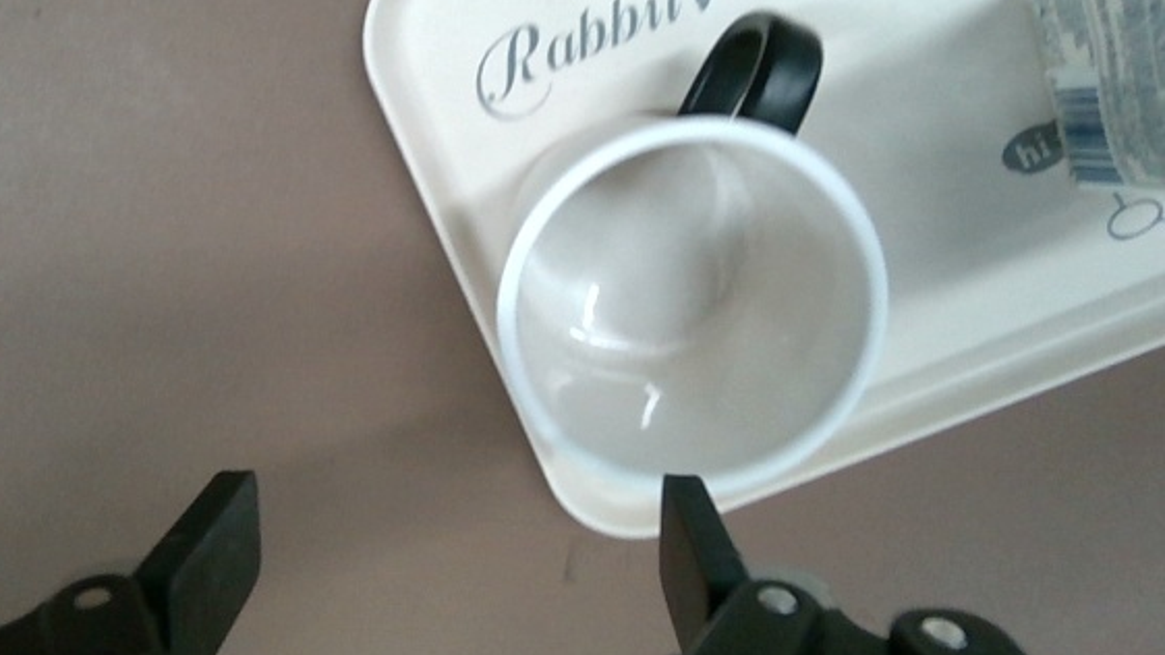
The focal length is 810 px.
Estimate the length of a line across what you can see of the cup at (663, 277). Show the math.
Physical size: about 9.1 cm
Opposite edges: (497, 327), (867, 216)
Size in the image = sqrt((867 - 497)^2 + (327 - 216)^2) = 386 px
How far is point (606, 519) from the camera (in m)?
0.29
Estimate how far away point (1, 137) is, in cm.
27.1
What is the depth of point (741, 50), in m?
0.23
